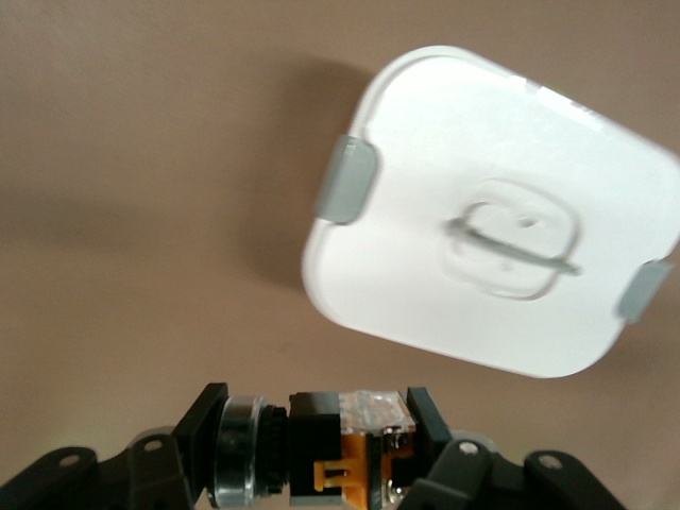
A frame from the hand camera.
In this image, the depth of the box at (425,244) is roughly 34.6 centimeters.
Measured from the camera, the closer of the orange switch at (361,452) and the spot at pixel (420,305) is the orange switch at (361,452).
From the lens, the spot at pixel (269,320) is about 51.0 centimeters away.
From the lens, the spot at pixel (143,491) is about 8.6 centimeters away.
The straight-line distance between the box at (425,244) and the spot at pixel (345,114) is 18.5 centimeters.
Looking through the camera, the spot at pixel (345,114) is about 44.2 centimeters away.
